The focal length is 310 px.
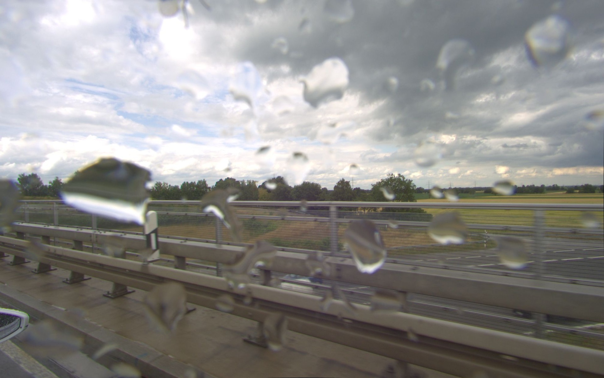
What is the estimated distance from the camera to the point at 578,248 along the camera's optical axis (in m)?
2.50

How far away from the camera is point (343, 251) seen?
44.6 metres

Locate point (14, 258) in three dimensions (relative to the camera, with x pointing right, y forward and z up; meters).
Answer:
(-6.03, 6.47, -1.28)

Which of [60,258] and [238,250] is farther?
[238,250]

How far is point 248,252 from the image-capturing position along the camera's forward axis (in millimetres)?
46353

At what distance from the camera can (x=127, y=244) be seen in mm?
4123

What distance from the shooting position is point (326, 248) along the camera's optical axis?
44877 mm

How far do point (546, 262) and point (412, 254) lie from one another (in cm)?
1534

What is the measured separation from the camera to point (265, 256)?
42075 mm

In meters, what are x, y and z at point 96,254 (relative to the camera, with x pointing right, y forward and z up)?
(-4.54, 6.80, -1.27)

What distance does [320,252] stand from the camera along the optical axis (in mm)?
43757

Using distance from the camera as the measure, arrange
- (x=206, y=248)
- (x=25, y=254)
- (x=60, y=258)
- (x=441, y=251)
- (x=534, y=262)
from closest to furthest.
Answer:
(x=60, y=258), (x=25, y=254), (x=534, y=262), (x=441, y=251), (x=206, y=248)

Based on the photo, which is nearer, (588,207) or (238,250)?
(588,207)

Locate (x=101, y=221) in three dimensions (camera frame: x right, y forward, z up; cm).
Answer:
(-435, 667, -55)

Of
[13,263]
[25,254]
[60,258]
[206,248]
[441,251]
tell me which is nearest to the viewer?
[60,258]

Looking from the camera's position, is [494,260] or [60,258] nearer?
[60,258]

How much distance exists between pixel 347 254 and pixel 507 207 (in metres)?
42.0

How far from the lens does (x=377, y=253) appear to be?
4555 cm

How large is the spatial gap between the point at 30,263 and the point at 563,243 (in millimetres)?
8686

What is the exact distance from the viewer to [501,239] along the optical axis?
9.16 ft

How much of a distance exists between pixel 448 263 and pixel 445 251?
755cm

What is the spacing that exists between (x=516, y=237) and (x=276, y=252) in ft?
139

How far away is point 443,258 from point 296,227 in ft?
140
